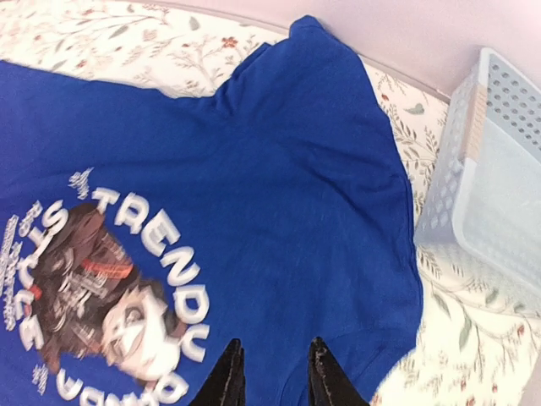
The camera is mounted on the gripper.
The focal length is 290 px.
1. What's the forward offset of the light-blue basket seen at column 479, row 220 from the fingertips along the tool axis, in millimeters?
153 mm
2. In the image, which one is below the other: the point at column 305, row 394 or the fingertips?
the point at column 305, row 394
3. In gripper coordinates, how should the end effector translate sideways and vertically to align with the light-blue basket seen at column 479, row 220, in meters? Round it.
right 0.22 m; down 0.04 m
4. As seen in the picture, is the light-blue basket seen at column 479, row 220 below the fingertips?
no
